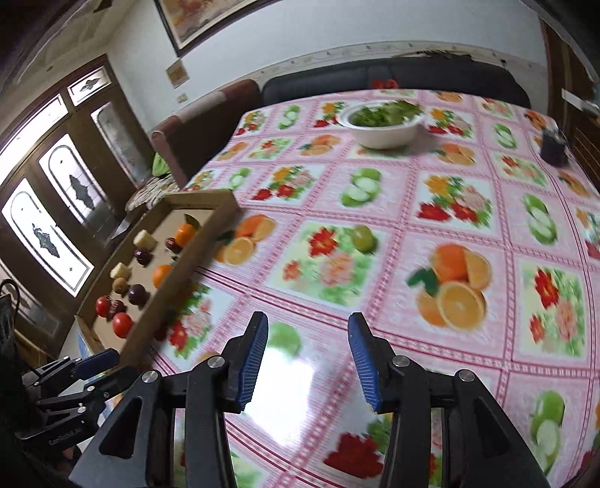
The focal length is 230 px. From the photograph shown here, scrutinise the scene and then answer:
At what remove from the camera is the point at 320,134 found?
1.411 feet

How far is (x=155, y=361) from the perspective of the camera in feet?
0.65

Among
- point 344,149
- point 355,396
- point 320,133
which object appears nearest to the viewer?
point 355,396

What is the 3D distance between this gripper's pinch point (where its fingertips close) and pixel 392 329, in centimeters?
7.7

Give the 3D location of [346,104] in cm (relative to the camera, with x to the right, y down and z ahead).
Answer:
(9.2, -35.1, 43.6)

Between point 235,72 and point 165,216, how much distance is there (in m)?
1.93

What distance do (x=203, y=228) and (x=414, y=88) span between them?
135.5 cm

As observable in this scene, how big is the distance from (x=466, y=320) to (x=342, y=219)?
170 millimetres

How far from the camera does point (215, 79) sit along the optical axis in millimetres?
1579

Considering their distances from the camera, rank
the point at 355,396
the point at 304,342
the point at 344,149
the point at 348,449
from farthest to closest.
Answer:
the point at 344,149, the point at 304,342, the point at 355,396, the point at 348,449

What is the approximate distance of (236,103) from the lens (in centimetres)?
139.4

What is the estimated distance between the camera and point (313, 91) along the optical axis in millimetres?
1238

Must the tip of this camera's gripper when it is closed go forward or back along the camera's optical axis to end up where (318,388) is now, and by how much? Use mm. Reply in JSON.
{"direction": "forward", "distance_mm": 22}

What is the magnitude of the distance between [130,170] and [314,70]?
273.4 cm

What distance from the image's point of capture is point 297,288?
21.7cm

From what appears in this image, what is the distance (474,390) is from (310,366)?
5.06 inches

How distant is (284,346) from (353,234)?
0.12 meters

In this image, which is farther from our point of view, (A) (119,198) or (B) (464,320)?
(A) (119,198)

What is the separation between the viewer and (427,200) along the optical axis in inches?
9.48

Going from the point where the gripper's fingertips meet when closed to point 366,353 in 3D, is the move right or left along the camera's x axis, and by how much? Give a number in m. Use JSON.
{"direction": "right", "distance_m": 0.023}

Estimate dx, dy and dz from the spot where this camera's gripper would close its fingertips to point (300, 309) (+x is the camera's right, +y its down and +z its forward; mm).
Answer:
(-6, 8, 72)

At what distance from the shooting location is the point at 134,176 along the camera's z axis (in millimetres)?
2413

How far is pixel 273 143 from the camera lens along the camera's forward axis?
0.47 meters

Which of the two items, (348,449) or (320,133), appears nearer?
(348,449)

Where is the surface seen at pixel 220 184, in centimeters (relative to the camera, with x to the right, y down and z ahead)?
(-17.0, -14.5, 41.9)

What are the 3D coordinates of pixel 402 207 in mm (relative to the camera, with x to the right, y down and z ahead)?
(110, -58, 244)

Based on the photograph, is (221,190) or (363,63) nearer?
(221,190)
